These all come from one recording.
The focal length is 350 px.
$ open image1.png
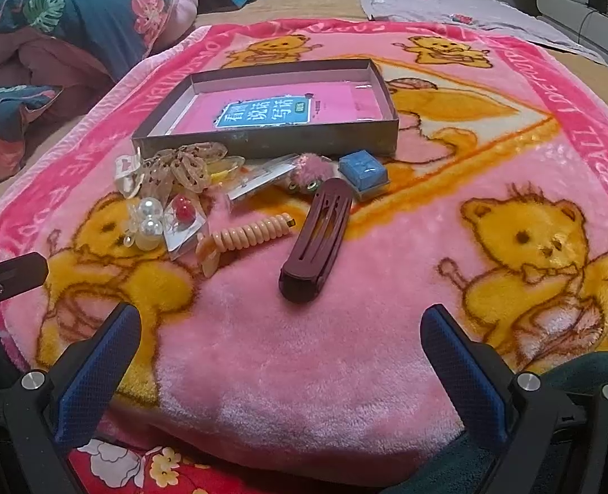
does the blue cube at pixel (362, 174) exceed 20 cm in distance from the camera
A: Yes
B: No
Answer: A
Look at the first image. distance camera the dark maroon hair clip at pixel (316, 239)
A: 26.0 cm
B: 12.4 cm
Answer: A
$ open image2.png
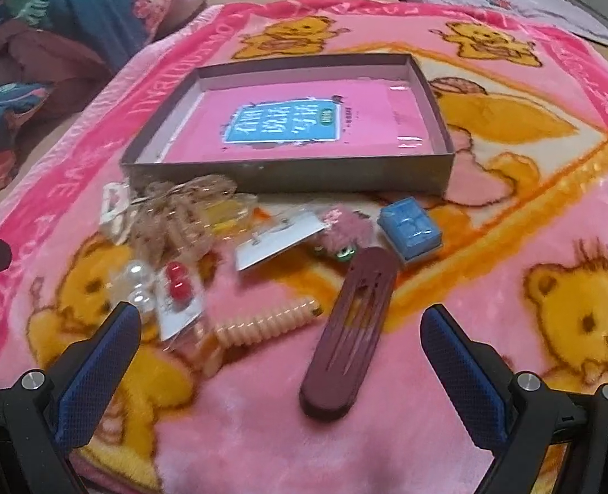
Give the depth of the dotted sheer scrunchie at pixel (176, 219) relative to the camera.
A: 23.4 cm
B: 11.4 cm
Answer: A
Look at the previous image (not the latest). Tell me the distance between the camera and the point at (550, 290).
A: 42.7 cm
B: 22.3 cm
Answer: B
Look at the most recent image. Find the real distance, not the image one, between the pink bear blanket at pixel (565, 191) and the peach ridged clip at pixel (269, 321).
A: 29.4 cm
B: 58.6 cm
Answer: A
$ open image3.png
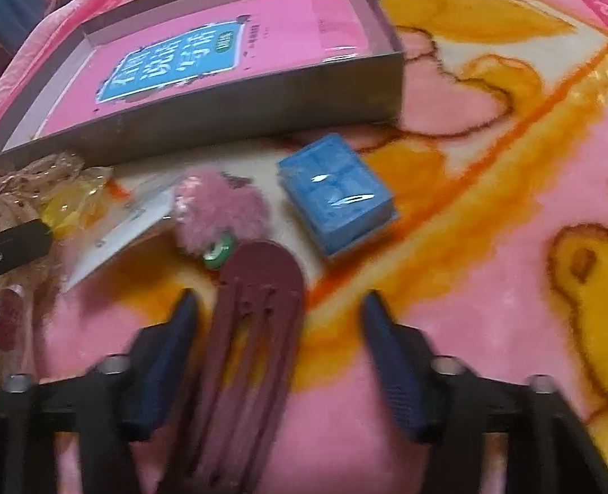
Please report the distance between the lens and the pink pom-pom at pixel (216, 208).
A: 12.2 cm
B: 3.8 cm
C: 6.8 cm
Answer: A
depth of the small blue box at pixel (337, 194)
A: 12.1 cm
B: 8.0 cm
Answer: A
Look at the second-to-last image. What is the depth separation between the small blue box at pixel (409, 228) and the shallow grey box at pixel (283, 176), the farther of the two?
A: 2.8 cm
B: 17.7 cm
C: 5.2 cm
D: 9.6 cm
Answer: C
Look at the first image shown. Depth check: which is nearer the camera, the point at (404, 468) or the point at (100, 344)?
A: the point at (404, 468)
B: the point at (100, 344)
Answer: B
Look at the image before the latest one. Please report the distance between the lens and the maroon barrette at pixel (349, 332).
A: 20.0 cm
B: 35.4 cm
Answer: A
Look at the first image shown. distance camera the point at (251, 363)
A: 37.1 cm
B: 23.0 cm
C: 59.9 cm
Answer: B
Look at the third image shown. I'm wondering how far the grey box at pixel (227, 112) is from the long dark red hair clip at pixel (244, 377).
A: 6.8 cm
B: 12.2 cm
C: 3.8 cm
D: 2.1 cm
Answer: B
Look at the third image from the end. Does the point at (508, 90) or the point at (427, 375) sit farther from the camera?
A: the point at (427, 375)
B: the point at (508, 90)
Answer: B
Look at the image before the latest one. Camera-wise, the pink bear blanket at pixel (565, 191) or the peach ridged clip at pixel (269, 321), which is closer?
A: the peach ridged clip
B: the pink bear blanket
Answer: A
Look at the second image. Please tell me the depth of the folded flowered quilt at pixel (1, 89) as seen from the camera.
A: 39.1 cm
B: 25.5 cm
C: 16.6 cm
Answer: A
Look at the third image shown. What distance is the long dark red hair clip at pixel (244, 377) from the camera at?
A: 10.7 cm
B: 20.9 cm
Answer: A
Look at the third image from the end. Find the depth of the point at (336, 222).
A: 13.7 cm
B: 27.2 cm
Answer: B
